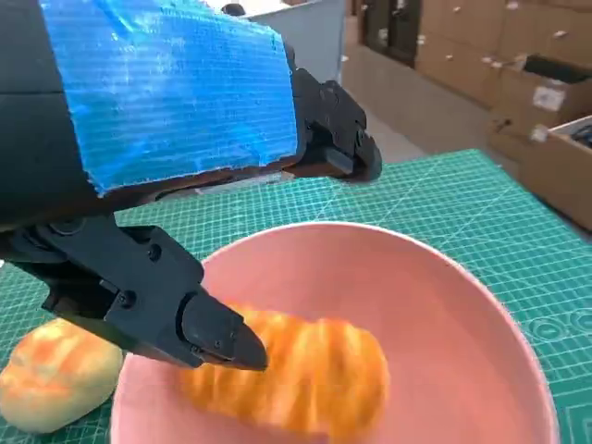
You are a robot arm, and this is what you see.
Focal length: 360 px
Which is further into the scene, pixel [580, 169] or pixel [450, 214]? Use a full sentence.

Comparing pixel [450, 214] and pixel [580, 169], the more distant object is pixel [580, 169].

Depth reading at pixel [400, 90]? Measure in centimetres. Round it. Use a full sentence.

The scene depth at pixel [400, 90] is 227 cm.

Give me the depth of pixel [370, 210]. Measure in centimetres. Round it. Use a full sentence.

The distance from the camera to pixel [370, 210] is 40 cm.

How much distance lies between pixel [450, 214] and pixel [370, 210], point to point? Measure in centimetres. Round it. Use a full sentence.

From pixel [450, 214] to pixel [370, 210] it is 8 cm.

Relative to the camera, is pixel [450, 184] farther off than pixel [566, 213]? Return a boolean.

false

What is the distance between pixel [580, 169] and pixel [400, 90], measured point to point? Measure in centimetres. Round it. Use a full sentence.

A string stretched from pixel [580, 169] to pixel [400, 90] would measure 132 cm.

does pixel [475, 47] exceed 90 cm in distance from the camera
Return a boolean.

true

